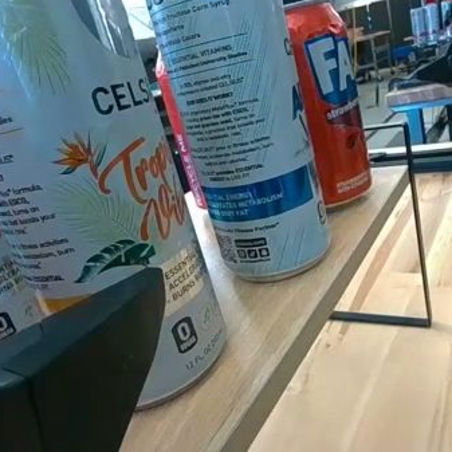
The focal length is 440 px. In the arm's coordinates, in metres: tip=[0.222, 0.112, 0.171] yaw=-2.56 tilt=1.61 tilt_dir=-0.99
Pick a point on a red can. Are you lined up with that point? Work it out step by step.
Red can: pixel (317, 27)
Where the gripper would land if lowered vertically: below the picture
Error right in the picture ~ 0.024 m
Error up in the picture ~ 0.162 m
Picture right, in the arm's axes = (cos(yaw), sin(yaw)) = (cos(-2.56), sin(-2.56)) = (-0.836, -0.549)
Picture up, in the arm's axes = (-sin(yaw), cos(yaw)) = (0.549, -0.836)
Move = error right * picture right + error up * picture up = 0.024 * (-0.836, -0.549) + 0.162 * (0.549, -0.836) = (0.069, -0.149) m
Target = tip + move = (0.222, 0.112) + (0.069, -0.149) = (0.291, -0.037) m
Distance to move = sqrt(0.069**2 + (-0.149)**2) = 0.164 m
Lined up (within 0.02 m)? 0.164 >= 0.02, so no
